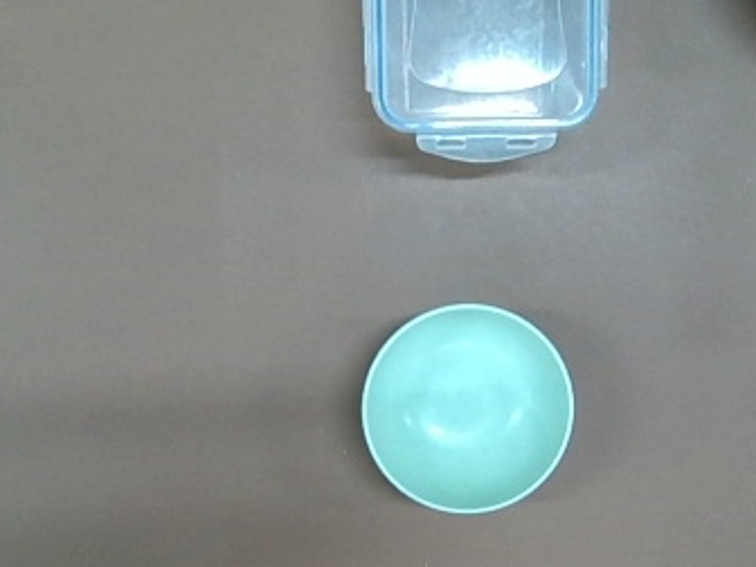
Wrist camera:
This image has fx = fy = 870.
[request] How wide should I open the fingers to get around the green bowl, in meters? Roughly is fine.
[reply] 0.14 meters
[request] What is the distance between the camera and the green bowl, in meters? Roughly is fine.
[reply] 0.60 meters
